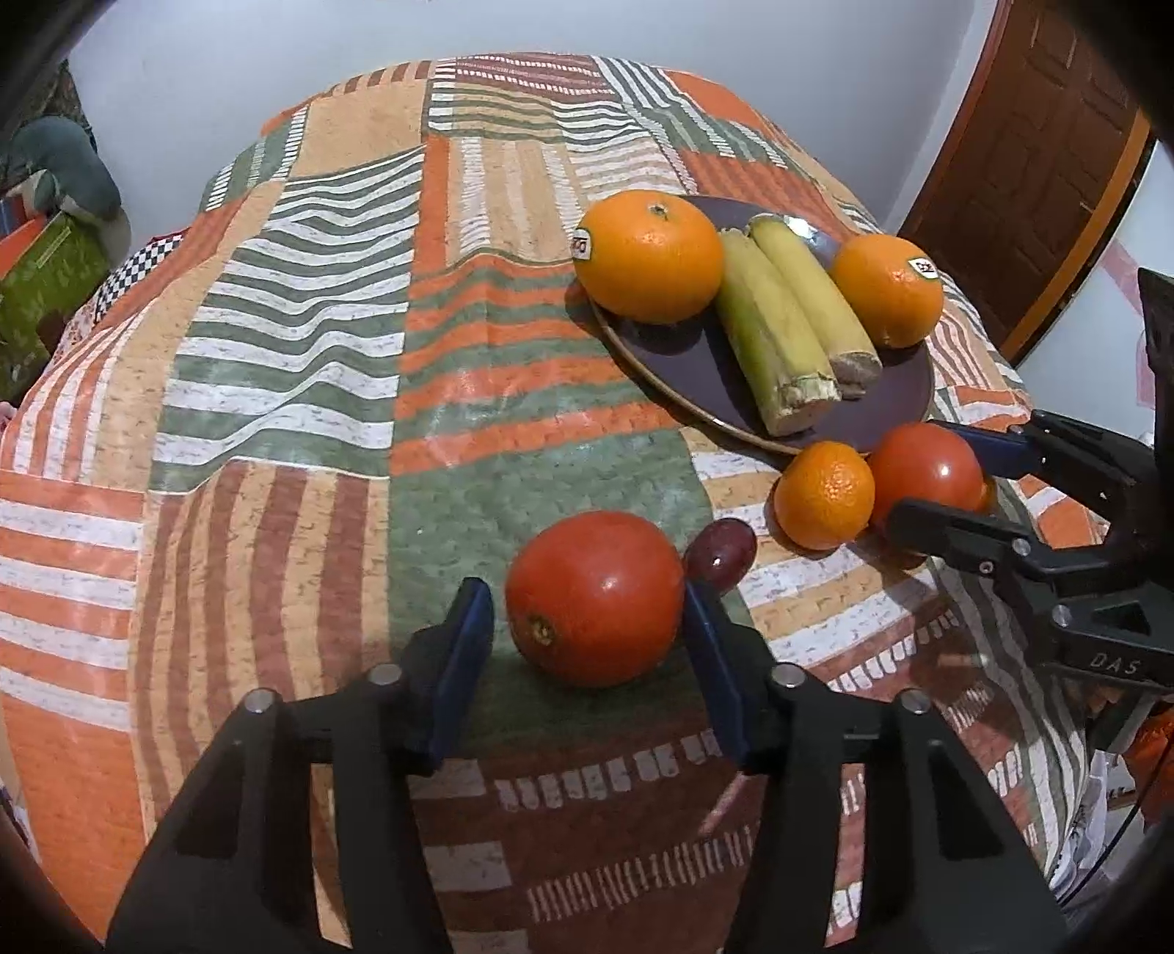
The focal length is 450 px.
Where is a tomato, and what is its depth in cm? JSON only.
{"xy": [596, 588], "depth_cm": 9.6}
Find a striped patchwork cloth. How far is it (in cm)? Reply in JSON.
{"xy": [336, 405], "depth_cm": 15.6}
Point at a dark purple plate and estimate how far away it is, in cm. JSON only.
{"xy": [687, 359], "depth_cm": 17.6}
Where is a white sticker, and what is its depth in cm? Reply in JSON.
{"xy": [580, 240], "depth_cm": 16.0}
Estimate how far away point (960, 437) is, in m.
0.125
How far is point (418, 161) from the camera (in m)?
0.260
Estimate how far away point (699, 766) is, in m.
0.100
